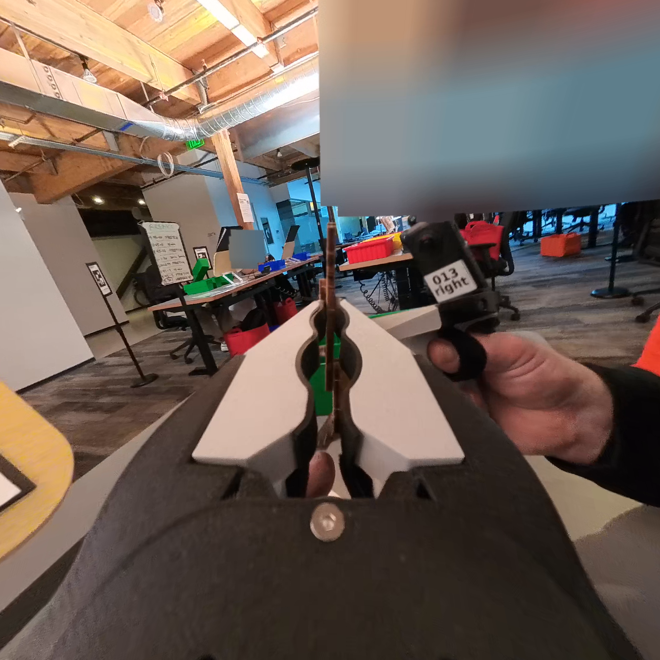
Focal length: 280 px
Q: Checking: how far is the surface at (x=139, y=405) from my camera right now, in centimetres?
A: 231.8 centimetres.
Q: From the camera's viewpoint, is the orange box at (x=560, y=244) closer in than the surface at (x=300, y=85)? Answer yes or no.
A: No.
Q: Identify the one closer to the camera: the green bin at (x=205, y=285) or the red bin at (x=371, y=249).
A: The red bin.
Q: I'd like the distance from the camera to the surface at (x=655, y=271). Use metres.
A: 2.669 metres.
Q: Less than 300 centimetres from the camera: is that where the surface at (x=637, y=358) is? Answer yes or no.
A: Yes.
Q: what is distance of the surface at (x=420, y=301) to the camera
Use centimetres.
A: 274.8 centimetres.
